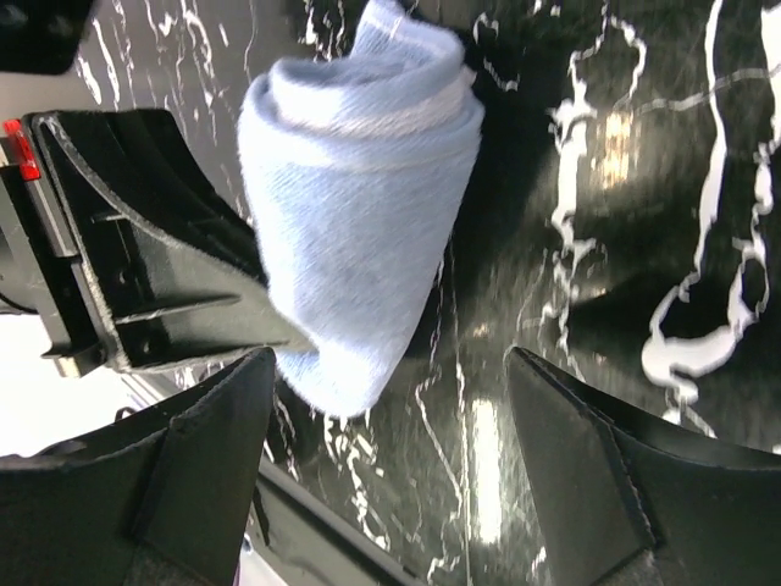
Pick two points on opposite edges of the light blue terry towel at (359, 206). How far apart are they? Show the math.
Physical size ≈ 6.4 cm
Opposite edges: (242, 168), (448, 236)
Size in the image = √((448 − 242)² + (236 − 168)²) = 217 px
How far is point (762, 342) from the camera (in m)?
0.113
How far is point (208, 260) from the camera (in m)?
0.175
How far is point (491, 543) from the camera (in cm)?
21.6
